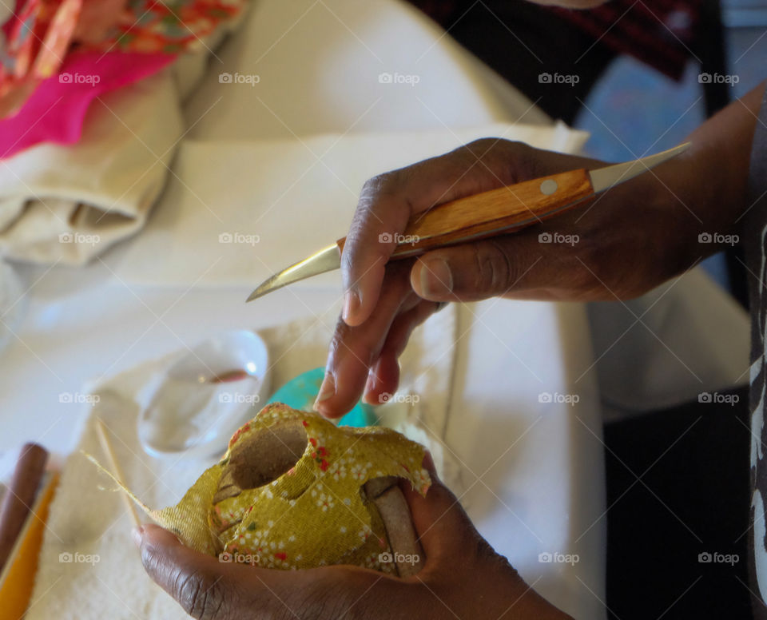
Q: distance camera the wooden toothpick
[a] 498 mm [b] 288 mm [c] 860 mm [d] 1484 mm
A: [a]
